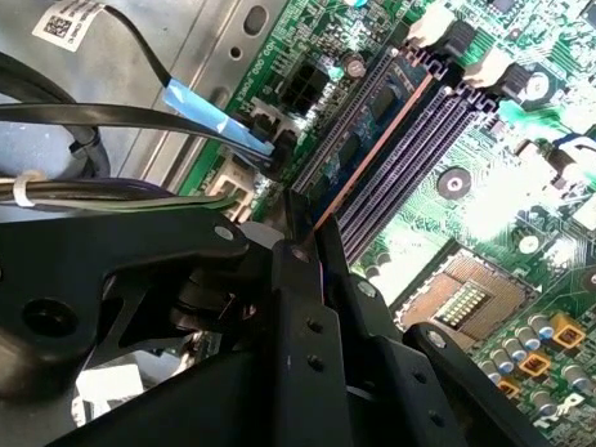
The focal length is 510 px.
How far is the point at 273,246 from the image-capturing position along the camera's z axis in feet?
0.401

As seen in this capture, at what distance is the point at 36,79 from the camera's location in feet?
0.459

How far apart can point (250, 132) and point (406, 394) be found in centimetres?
9.6

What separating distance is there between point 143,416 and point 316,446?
23mm

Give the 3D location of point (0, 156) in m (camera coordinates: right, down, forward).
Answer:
(-0.109, -0.025, 0.183)

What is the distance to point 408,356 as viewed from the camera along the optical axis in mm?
96

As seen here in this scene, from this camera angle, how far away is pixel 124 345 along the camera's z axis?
10.0 cm

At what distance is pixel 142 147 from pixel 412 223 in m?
0.101

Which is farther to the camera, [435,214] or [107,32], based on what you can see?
[435,214]

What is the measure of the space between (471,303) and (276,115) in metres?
0.110

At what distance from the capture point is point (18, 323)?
64 millimetres

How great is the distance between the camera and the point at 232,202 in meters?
0.147

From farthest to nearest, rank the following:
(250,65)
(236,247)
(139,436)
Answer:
(250,65) → (236,247) → (139,436)

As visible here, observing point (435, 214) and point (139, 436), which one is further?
point (435, 214)

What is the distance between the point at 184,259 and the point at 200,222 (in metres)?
0.015

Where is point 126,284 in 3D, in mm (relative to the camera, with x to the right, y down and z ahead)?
(-30, 11, 87)

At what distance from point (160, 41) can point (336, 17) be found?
57 mm

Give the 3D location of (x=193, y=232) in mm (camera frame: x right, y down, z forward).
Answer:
(-21, 2, 104)

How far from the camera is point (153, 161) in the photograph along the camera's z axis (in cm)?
18.3

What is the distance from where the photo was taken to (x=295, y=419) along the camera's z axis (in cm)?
6.8

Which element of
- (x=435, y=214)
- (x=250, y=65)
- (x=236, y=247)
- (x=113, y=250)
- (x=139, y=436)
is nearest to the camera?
(x=139, y=436)

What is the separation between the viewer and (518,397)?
9.17 inches

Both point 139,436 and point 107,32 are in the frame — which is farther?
point 107,32
